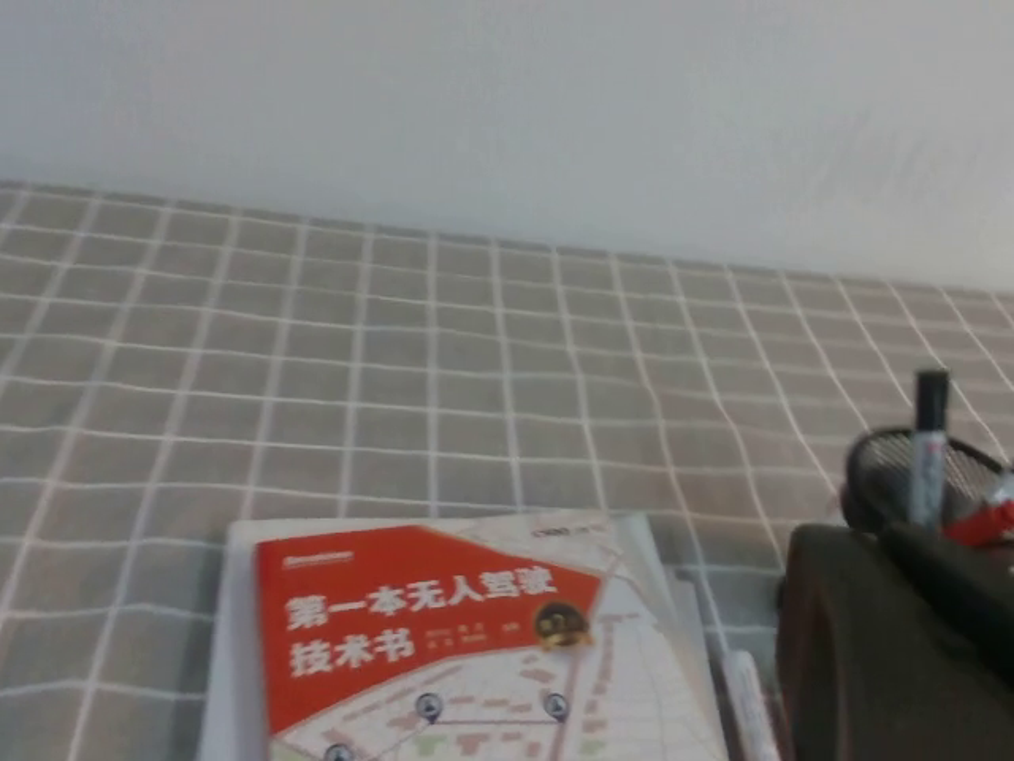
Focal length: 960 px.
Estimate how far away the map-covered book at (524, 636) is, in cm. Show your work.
True span ~ 17.8 cm
Endpoints: (262, 636), (674, 636)
Apparent span = 674 - 262 = 412 px
Depth = focal length * true span / apparent span = 960 * 17.8 / 412 = 41.5 cm
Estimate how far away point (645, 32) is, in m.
0.654
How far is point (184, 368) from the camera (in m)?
0.569
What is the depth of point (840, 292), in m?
0.770
